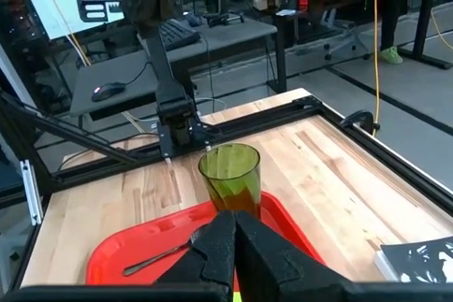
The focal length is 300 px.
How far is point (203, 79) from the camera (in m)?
3.725
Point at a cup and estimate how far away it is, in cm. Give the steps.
Position in the image: (229, 164)
Edges: (204, 180), (259, 180)
Apparent span = 259 - 204 = 55 px
Real span ~ 8.1 cm
Depth = focal length * real span / apparent span = 300 * 8.1 / 55 = 44.2 cm
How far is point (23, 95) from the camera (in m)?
3.494
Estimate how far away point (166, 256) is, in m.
0.539
